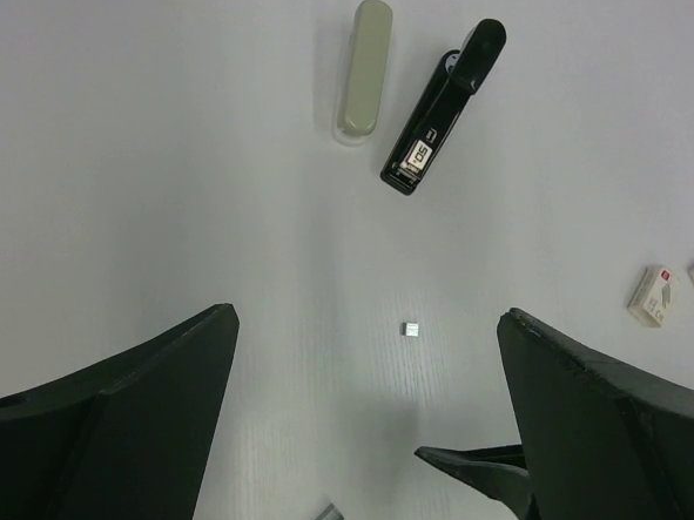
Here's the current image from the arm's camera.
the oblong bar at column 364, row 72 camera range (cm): 34.5
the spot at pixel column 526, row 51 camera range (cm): 44.8
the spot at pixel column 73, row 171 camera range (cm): 32.9
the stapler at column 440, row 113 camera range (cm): 35.6
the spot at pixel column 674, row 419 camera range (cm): 6.3
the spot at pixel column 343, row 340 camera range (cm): 36.0
